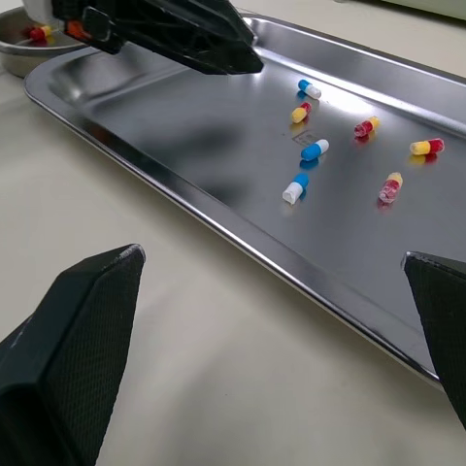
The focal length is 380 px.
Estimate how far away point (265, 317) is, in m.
0.137
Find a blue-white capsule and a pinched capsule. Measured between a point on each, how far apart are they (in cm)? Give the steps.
Blue-white capsule: pixel (316, 149), depth ~ 20.9 cm
Pinched capsule: pixel (434, 146), depth ~ 21.9 cm
Difference in the image plane ~ 7.1 cm
Depth difference = 21.9 - 20.9 = 1.0 cm
Straight-line distance = sqrt(difference in the image plane**2 + depth difference**2) = sqrt(7.1**2 + 1.0**2) = 7.2 cm
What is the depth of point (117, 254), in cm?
9.0
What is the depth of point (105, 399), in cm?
7.3
